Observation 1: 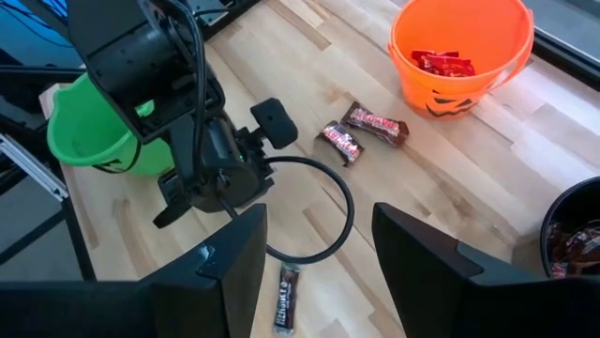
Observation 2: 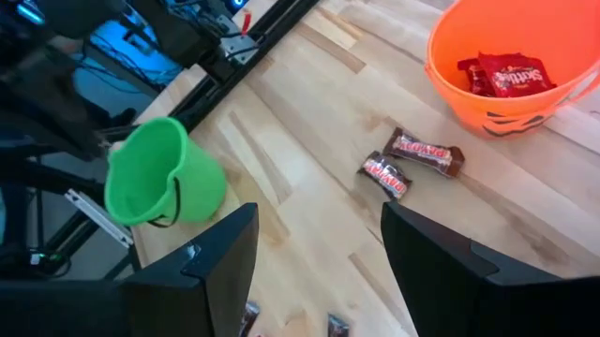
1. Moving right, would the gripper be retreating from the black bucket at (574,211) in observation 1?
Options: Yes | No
No
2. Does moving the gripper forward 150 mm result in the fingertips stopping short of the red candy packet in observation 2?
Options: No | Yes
Yes
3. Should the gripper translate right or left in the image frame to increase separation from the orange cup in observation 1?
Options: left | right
left
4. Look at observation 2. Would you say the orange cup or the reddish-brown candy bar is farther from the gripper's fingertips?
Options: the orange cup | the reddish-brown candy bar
the orange cup
